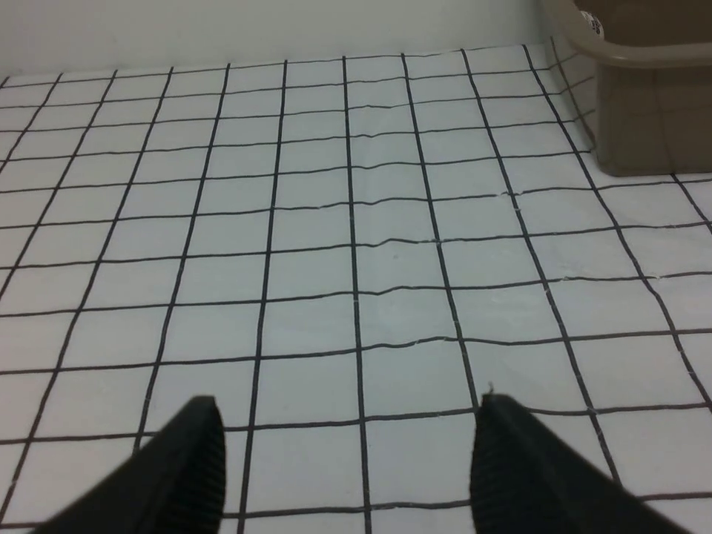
(1) In three-dimensional space, how far apart are the surface at (26,131) and the box seen at (673,112)? (in millimetres)
Solution: 419mm
(2) Need the closer of the surface at (278,371) and the surface at (624,126) to the camera.
Solution: the surface at (278,371)
(3) Is it the surface at (489,138) or the box seen at (673,112) that's closer to the camera?
Solution: the box seen at (673,112)
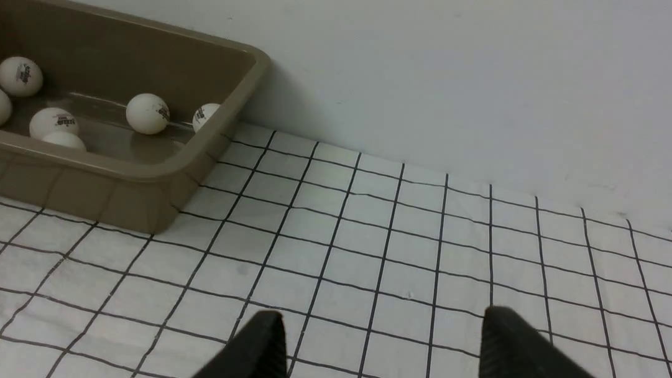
(4) In three-dimensional space, how far apart are the box seen at (143,178) and the surface at (243,207)? (in millimetres)
Solution: 131mm
(5) Need the closer of the surface at (196,16) and the box seen at (143,178) to the camera.
Solution: the box seen at (143,178)
(6) Is it the surface at (291,347) or the surface at (300,267) that's closer to the camera?
Solution: the surface at (291,347)
